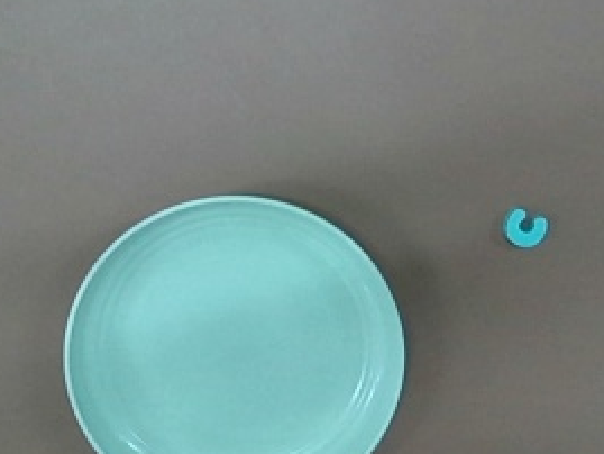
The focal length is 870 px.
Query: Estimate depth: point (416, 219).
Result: 52.1 cm
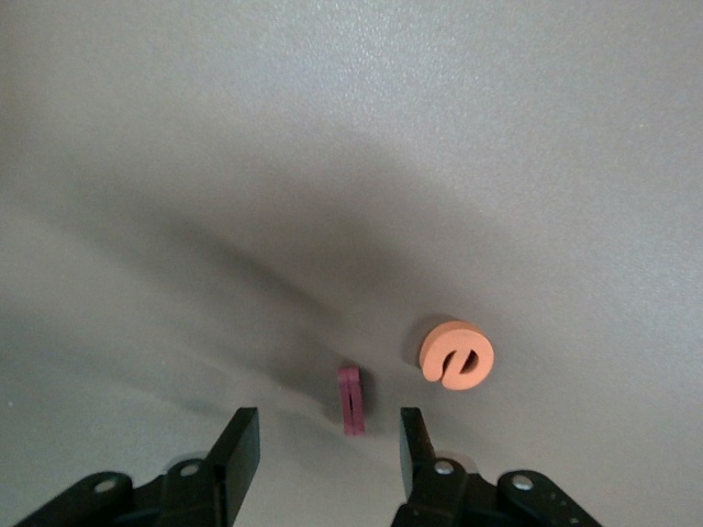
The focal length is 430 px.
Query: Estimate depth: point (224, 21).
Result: 12.6 cm
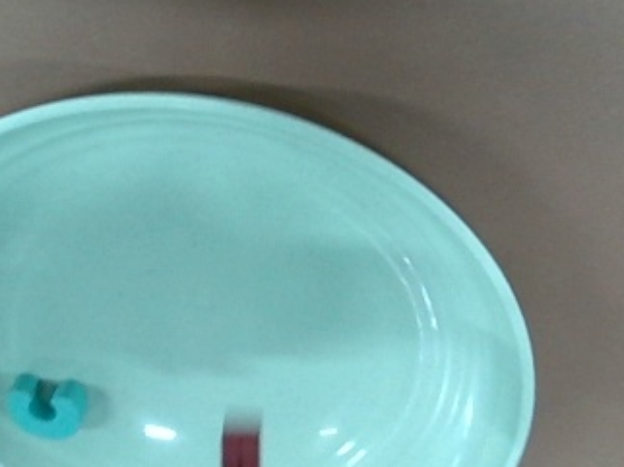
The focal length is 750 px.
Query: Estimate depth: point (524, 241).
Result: 21.3 cm
